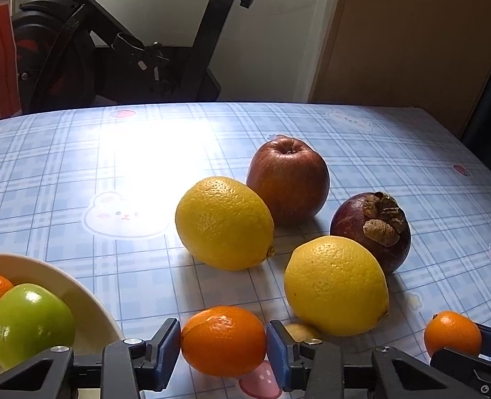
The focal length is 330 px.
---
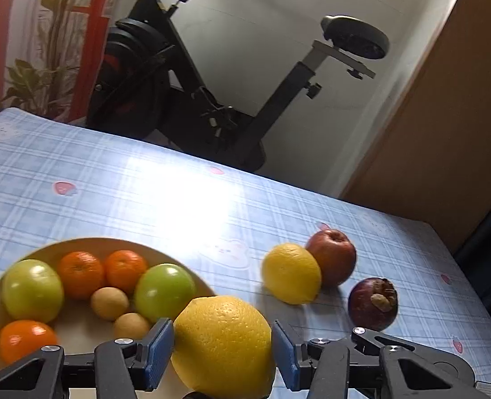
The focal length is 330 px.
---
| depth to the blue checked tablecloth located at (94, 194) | 31.4 centimetres |
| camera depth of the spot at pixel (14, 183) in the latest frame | 28.0 centimetres |
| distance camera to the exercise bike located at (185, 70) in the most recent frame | 93.2 centimetres |
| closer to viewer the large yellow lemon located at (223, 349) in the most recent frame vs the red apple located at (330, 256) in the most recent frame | the large yellow lemon |
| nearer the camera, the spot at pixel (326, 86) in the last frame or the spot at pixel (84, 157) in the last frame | the spot at pixel (84, 157) in the last frame |
